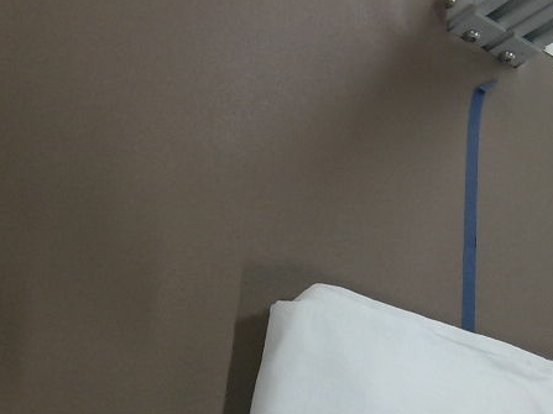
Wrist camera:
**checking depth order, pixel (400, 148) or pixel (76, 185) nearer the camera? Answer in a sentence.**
Pixel (76, 185) is in front.

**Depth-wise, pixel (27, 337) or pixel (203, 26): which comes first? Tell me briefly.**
Pixel (27, 337), I think.

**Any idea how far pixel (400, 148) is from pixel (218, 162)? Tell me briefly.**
Looks like 115 mm.

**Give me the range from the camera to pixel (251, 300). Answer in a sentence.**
Its depth is about 260 mm.

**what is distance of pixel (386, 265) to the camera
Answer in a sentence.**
It's about 304 mm away.

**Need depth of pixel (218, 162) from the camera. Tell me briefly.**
About 269 mm.

